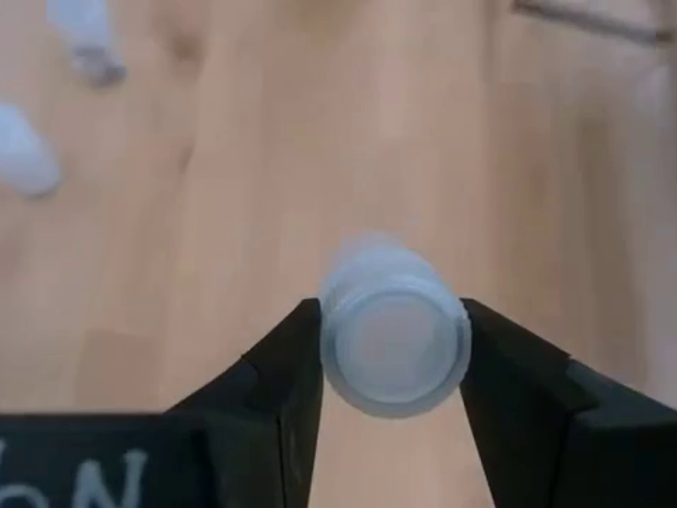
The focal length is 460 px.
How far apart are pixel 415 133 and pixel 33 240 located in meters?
0.286

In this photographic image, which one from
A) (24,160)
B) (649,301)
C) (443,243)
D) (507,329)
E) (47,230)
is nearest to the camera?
(507,329)

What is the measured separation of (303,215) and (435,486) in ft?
0.680

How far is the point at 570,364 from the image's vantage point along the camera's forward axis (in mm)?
77

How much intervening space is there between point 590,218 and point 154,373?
0.371 meters

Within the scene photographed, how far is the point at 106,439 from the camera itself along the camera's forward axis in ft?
0.113

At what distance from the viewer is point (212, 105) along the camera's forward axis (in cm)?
33.8

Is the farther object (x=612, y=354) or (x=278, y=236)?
(x=612, y=354)

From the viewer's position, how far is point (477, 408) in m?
0.088

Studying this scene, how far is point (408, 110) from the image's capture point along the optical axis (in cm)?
38.2

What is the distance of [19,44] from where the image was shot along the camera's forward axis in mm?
314

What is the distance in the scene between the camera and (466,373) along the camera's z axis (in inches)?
3.70

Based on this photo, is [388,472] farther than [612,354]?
No

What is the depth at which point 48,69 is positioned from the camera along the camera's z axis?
1.033ft

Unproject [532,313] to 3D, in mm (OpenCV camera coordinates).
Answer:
(153, 47, 361)

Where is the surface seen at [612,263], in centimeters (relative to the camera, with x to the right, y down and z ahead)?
(23.7, 0.8, 39.4)

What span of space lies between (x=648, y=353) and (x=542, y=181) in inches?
6.61
